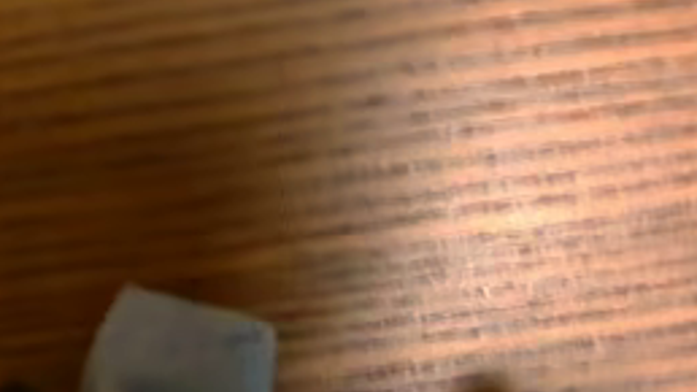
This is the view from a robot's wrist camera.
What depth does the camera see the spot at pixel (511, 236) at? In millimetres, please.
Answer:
106
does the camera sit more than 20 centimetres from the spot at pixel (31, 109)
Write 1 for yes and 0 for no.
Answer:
0
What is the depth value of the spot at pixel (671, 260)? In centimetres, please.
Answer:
10.7
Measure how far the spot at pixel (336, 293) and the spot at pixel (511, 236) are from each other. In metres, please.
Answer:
0.022
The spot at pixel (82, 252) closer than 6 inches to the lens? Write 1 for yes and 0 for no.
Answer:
1
